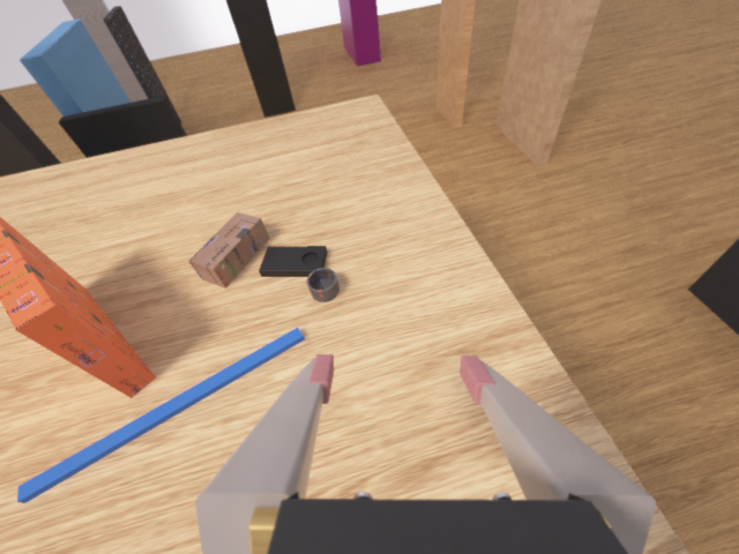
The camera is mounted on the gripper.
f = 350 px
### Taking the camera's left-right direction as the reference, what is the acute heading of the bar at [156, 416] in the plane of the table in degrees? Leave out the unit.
33

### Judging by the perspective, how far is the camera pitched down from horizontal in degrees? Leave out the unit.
50

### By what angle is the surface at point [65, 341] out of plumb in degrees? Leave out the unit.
0

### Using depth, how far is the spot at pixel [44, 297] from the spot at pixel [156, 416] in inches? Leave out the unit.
5.8

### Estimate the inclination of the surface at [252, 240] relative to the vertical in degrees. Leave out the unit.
0

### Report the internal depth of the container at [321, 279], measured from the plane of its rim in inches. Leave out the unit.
0.7

